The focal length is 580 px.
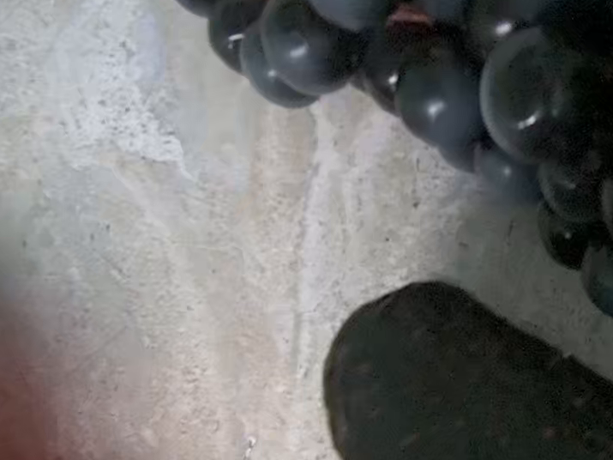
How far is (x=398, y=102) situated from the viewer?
0.110m

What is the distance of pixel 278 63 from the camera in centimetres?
12.1

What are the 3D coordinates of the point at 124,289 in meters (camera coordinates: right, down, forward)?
(-0.046, 0.017, 0.190)

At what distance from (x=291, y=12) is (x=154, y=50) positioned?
0.258ft

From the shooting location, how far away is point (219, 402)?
17.3 cm

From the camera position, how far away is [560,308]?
0.123m

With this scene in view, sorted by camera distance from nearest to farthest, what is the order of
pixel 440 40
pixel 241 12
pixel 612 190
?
pixel 612 190 → pixel 440 40 → pixel 241 12

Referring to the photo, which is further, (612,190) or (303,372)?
(303,372)

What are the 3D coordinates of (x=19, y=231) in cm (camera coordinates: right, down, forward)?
(-7.6, 0.3, 21.1)

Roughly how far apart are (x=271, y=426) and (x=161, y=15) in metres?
0.106

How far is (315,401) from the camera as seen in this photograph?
157mm

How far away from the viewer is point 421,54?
107 millimetres

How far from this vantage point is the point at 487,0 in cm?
9.3

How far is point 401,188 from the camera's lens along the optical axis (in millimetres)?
147

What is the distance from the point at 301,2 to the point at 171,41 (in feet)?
0.247

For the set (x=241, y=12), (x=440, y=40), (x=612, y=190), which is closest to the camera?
(x=612, y=190)

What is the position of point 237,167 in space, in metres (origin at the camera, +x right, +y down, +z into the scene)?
(-0.015, -0.014, 0.172)

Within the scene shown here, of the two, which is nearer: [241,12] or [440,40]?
[440,40]

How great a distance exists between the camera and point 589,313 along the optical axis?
120 millimetres

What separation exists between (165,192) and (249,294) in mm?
36

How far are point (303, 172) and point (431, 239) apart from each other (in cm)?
3.8

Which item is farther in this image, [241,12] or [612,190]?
[241,12]

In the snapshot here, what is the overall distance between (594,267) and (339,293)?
74 millimetres
